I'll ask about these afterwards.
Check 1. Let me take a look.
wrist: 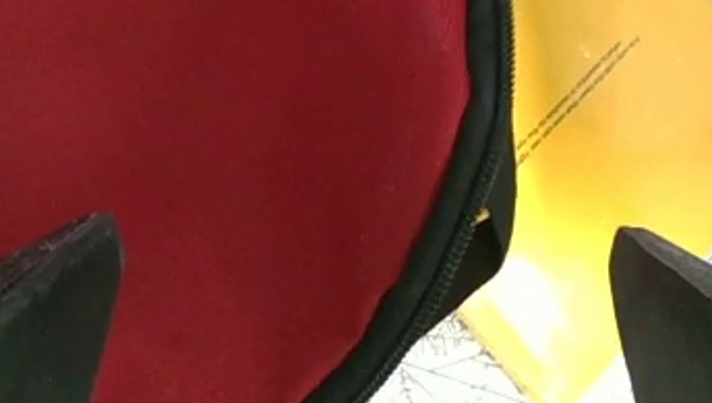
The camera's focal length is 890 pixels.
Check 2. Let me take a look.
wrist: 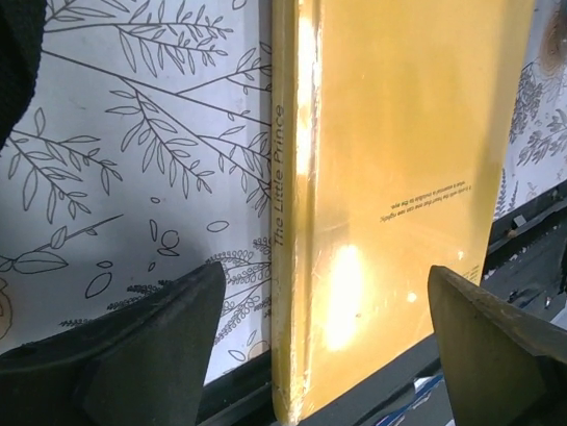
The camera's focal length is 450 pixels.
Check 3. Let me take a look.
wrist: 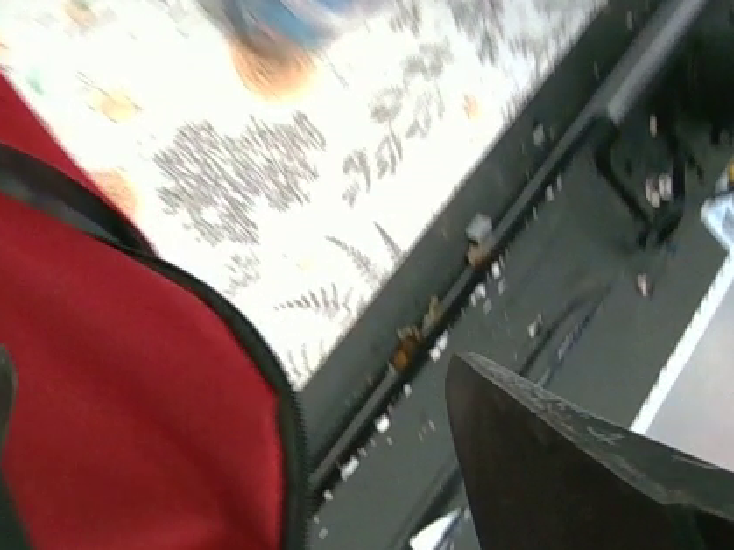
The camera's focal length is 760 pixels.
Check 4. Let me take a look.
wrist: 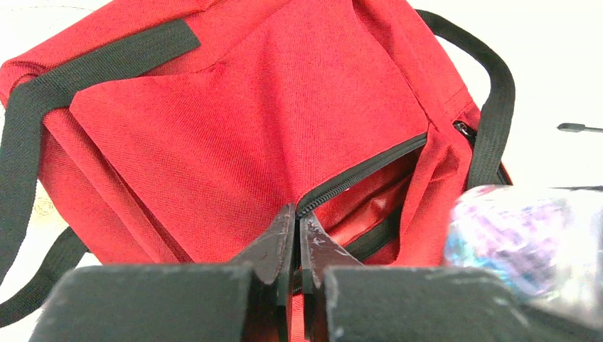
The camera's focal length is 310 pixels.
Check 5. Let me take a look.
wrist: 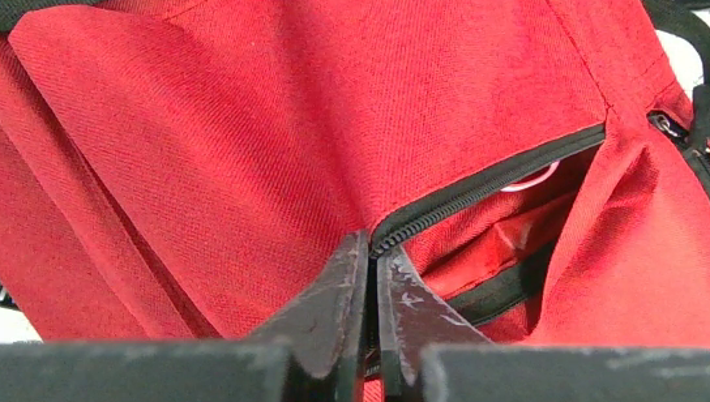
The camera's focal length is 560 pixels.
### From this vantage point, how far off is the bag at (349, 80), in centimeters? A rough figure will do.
Close to 21 cm.

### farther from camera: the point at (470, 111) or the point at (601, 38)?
The point at (601, 38) is the farther one.

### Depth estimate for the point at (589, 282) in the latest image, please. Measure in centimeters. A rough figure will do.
It's about 26 cm away.

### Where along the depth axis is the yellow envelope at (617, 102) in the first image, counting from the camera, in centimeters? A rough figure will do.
It's 32 cm away.

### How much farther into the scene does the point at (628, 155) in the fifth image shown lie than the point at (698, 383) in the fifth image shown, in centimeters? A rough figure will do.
by 22 cm

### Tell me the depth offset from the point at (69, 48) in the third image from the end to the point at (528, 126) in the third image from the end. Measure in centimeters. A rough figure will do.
By about 13 cm.

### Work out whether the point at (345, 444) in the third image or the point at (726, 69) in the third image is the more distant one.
The point at (726, 69) in the third image is the farther one.

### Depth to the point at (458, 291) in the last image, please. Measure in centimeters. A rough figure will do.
Looks like 25 cm.

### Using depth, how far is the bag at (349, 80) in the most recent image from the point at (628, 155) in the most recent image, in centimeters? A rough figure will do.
My estimate is 14 cm.

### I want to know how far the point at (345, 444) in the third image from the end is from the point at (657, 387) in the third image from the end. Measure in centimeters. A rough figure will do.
19 cm

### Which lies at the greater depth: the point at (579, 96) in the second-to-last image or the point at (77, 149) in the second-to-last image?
The point at (579, 96) in the second-to-last image.

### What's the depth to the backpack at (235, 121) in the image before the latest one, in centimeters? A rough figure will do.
Around 21 cm.

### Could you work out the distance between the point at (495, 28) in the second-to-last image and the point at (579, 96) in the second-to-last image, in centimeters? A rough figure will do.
That's roughly 14 cm.

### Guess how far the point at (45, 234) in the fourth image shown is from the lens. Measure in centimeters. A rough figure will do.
Looks like 27 cm.

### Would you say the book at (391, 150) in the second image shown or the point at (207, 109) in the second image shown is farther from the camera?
It would be the book at (391, 150) in the second image shown.

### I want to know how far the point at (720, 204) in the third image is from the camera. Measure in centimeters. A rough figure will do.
About 49 cm from the camera.

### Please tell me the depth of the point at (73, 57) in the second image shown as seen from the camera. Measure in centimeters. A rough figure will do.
Its depth is about 11 cm.

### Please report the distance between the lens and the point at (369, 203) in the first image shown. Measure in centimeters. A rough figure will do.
Estimated at 19 cm.

